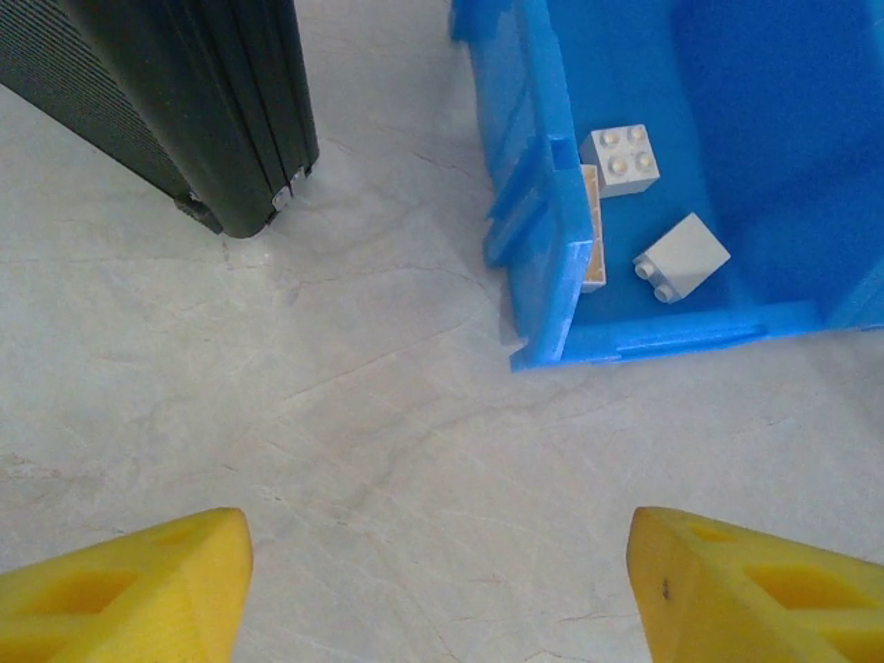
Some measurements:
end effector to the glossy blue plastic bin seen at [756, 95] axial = 22.6 cm.
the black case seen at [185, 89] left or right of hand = Left.
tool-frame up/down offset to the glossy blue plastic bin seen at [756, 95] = 6.1 cm up.
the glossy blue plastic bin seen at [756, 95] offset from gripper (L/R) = 16.1 cm to the right.
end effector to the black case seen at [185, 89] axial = 9.8 cm.
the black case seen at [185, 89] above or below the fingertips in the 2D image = Above.
